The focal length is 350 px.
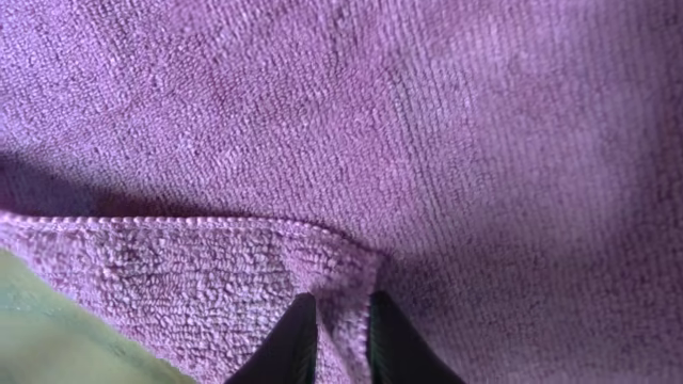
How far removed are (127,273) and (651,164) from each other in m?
0.15

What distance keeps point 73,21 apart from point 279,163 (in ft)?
0.23

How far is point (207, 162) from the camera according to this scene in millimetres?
99

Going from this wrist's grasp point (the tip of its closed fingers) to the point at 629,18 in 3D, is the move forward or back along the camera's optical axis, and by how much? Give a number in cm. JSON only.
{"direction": "back", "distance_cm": 1.7}

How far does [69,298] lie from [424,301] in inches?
4.50

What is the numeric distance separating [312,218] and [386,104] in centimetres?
3.7

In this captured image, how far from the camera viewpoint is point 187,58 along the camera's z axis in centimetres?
9.3

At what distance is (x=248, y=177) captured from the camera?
0.10m

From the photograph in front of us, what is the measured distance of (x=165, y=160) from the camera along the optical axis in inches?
3.94

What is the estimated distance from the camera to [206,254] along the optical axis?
10.4 cm

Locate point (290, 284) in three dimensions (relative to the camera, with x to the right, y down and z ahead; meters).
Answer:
(-0.014, 0.028, 0.102)

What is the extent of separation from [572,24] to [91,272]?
14.9 centimetres

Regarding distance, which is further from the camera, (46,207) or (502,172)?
(46,207)

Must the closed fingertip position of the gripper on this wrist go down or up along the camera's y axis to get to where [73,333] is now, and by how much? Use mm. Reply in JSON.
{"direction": "down", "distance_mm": 18}

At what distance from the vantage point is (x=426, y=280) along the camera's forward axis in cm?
9.9

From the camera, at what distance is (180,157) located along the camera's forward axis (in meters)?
0.10

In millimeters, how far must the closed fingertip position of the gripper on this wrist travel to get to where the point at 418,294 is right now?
25

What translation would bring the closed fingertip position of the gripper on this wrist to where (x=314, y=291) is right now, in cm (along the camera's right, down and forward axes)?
(-0.7, -0.6, 0.4)

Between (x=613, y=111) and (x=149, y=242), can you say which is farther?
(x=149, y=242)

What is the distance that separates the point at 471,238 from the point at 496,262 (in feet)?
0.03

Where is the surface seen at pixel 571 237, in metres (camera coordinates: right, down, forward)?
(0.062, 0.012, 0.091)

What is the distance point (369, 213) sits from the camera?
9.6 centimetres

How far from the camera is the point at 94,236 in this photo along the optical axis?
10.5cm

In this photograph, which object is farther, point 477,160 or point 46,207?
point 46,207

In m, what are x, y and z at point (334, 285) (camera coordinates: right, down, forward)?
(-0.001, 0.027, 0.098)
